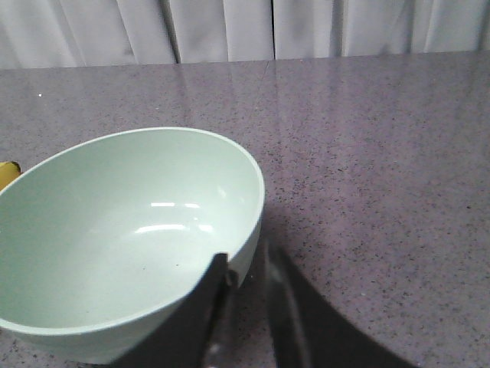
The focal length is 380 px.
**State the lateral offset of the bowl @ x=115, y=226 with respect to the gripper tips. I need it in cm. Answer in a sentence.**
The lateral offset of the bowl from the gripper fingertips is 12.0 centimeters to the left.

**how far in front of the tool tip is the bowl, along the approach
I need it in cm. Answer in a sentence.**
To be level with the bowl, the gripper must still advance 20.6 centimeters.

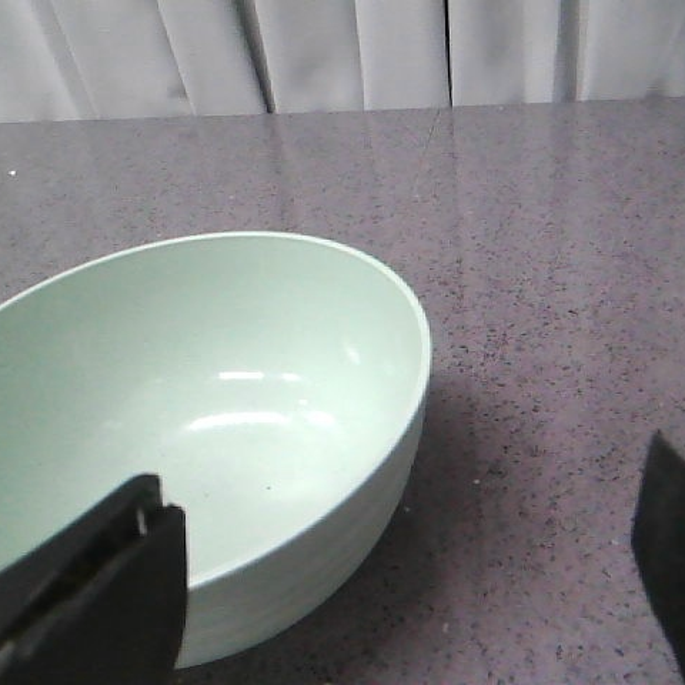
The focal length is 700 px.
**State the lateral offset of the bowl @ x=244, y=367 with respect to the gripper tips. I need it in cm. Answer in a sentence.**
The lateral offset of the bowl from the gripper fingertips is 7.9 centimeters to the left.

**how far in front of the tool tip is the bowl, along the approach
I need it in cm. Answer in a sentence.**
To be level with the bowl, the gripper must still advance 22.7 centimeters.

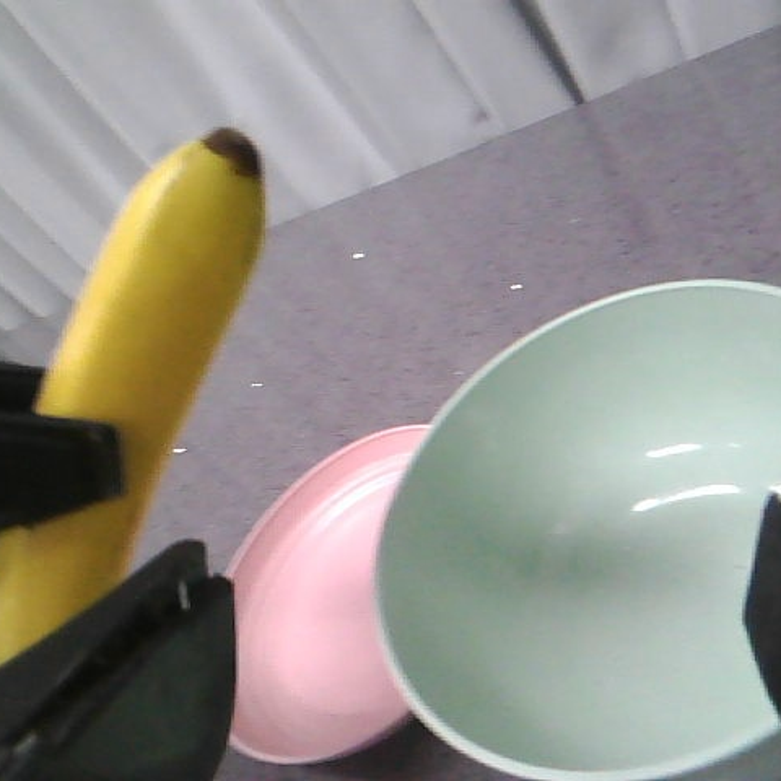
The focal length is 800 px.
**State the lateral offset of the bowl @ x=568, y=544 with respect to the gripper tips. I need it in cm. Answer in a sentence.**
The lateral offset of the bowl @ x=568, y=544 from the gripper fingertips is 4.1 centimeters to the right.

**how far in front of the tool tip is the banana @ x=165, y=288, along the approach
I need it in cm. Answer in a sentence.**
To be level with the banana, the gripper must still advance 6.9 centimeters.

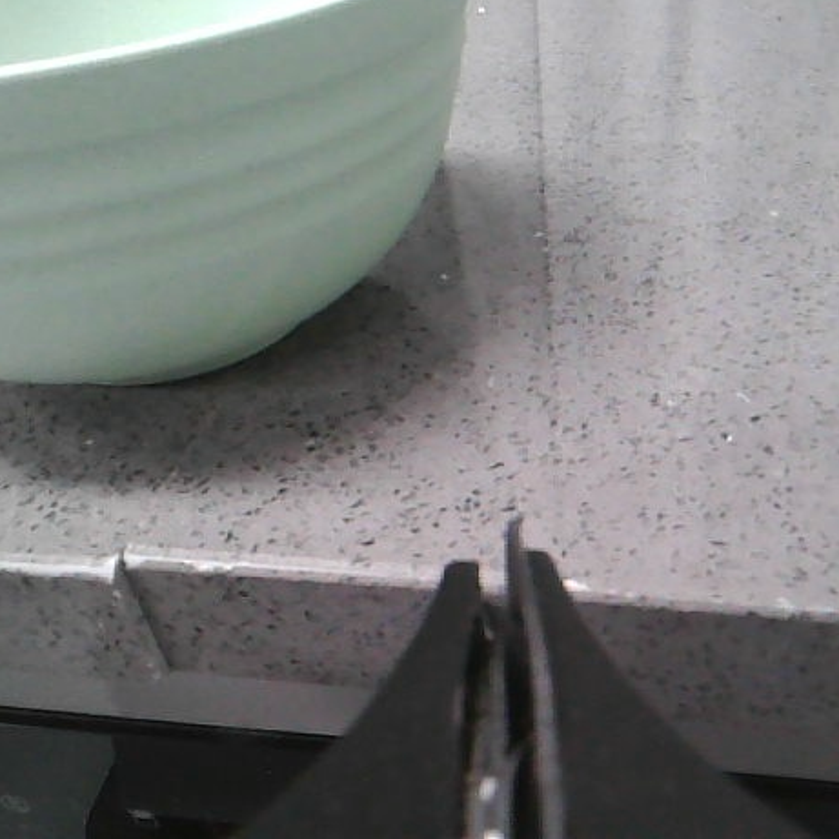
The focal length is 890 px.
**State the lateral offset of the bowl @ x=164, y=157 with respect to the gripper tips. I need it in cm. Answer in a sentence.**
The lateral offset of the bowl from the gripper fingertips is 6.0 centimeters to the left.

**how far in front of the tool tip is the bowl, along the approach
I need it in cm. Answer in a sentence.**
To be level with the bowl, the gripper must still advance 6.4 centimeters.

